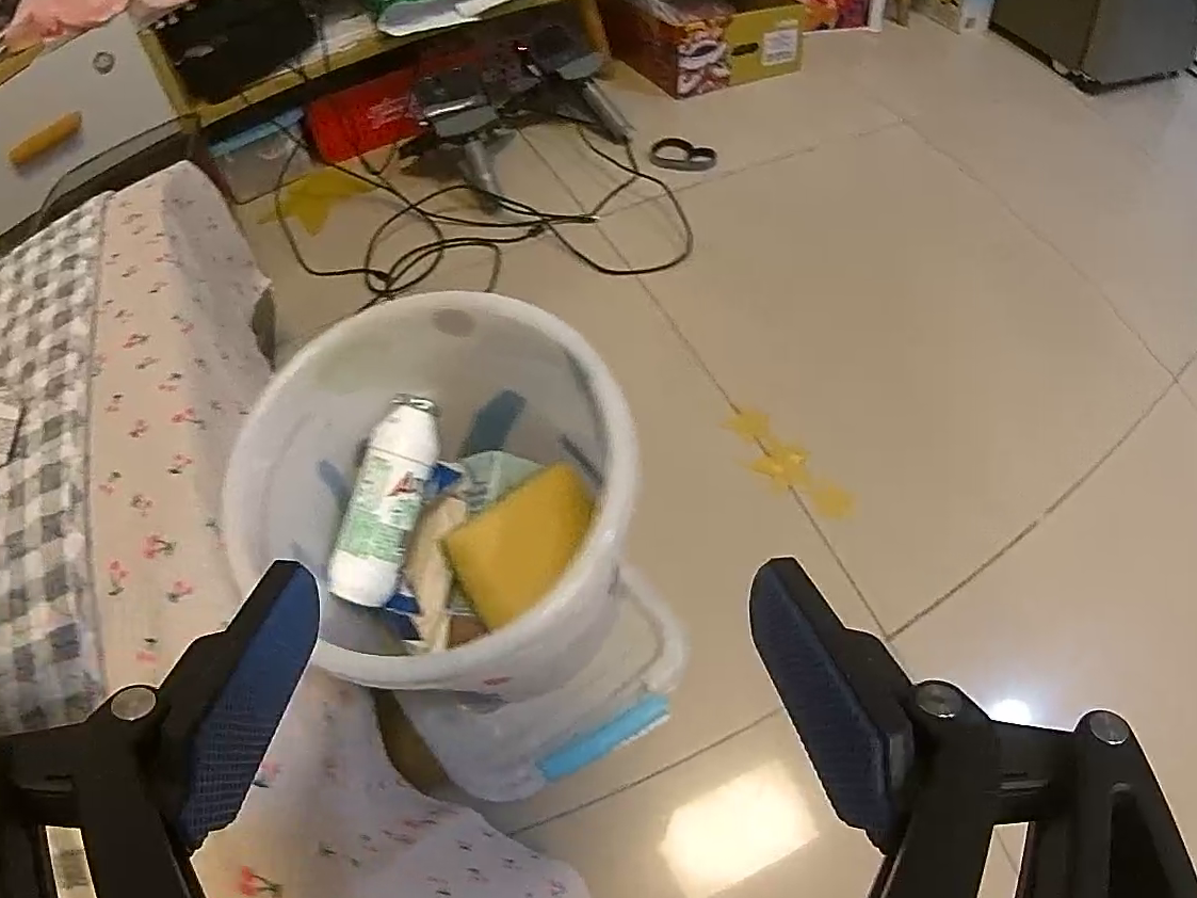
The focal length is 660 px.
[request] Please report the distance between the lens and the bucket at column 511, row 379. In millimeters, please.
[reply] 357 mm
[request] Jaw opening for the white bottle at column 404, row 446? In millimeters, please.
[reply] 37 mm
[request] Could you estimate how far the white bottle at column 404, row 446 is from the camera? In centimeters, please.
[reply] 34.7 cm
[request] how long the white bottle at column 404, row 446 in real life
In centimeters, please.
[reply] 11.7 cm
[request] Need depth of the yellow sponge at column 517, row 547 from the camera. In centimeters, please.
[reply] 31.9 cm
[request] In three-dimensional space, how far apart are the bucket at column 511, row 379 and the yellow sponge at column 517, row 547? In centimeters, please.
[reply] 9.2 cm
